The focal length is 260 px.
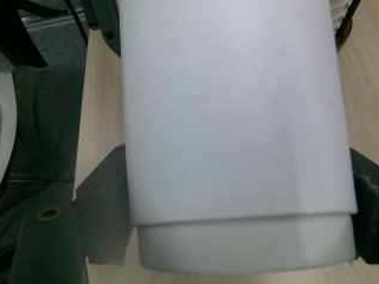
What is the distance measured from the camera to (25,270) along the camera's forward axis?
0.052 metres

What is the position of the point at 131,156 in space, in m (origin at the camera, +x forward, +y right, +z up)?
(0.078, -0.017, -0.004)

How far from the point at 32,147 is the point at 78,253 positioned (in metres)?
0.366

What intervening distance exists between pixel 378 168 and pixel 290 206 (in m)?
0.036

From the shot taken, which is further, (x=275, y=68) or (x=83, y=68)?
(x=83, y=68)

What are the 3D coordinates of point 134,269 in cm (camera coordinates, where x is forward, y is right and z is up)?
(20.2, -4.2, -9.9)

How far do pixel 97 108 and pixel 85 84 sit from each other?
0.118ft

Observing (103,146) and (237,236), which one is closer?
(237,236)

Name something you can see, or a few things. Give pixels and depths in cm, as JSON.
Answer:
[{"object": "outer cup", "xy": [226, 106], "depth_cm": 6.6}]

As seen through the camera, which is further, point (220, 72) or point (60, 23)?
point (60, 23)

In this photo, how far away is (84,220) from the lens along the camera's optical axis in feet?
0.242

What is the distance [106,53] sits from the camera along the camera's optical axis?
0.300 metres

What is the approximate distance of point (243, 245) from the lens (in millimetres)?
62

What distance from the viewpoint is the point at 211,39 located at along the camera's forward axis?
0.067m

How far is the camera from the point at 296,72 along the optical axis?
0.068 metres

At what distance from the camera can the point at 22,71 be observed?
39.9 cm

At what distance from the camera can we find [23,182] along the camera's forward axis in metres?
0.347

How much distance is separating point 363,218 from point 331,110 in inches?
1.31
